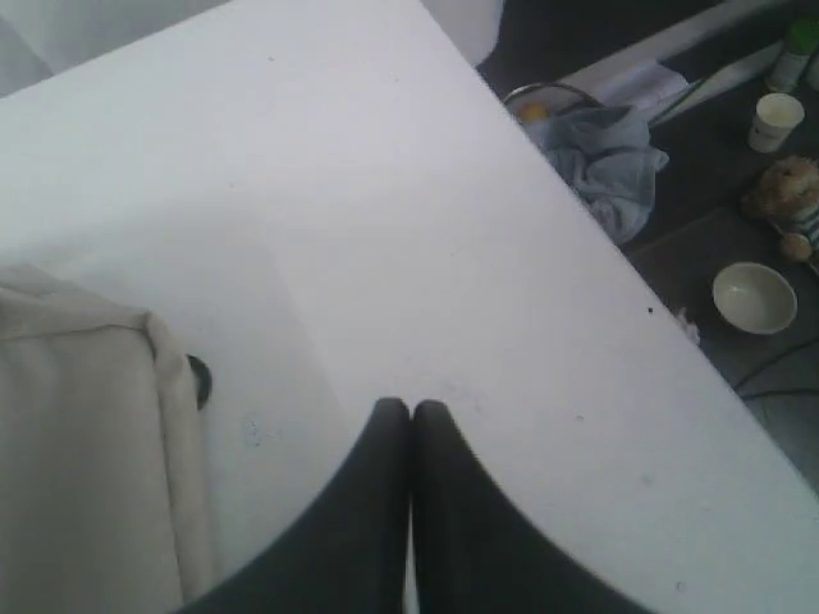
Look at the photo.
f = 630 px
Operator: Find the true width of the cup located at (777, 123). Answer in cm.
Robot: 7 cm
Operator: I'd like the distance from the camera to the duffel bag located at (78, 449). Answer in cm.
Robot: 27 cm
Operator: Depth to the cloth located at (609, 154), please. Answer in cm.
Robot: 103 cm
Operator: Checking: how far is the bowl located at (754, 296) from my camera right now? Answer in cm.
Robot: 105 cm
